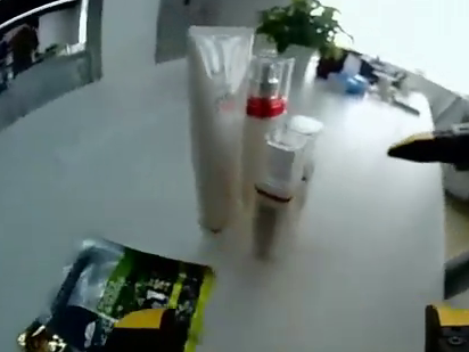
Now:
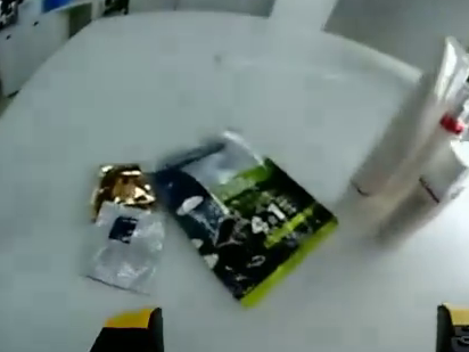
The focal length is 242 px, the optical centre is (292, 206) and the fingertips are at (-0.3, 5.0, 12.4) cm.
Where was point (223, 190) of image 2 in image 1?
[105, 302]
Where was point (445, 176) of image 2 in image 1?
[277, 172]
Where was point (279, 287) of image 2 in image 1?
out of view
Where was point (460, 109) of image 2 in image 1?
[267, 87]
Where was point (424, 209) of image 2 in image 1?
[280, 214]
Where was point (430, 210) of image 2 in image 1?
[288, 209]
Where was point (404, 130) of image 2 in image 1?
[207, 155]
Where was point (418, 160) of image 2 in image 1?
[246, 169]
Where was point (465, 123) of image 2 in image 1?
[281, 96]
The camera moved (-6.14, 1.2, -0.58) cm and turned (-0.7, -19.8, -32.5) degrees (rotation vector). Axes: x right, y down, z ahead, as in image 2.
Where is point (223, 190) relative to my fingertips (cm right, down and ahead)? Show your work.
Same point in image 1: (105, 302)
Lens distortion: too large to triangulate
Depth ≈ 20.5 cm
Right of the camera ≈ -6.0 cm
Down from the camera ≈ -1.4 cm
Offset = (right, down, depth) - fingertips = (-6.0, -1.4, 20.5) - (-0.3, 5.0, 12.4) = (-5.7, -6.4, 8.1) cm
Between the fingers? no
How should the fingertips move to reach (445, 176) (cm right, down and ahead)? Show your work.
Same point in image 1: (277, 172)
Lens distortion: too large to triangulate
Depth ≈ 15.7 cm
Right of the camera ≈ 11.7 cm
Down from the camera ≈ -2.3 cm
Offset = (right, down, depth) - fingertips = (11.7, -2.3, 15.7) - (-0.3, 5.0, 12.4) = (12.0, -7.3, 3.3) cm
Between the fingers? no
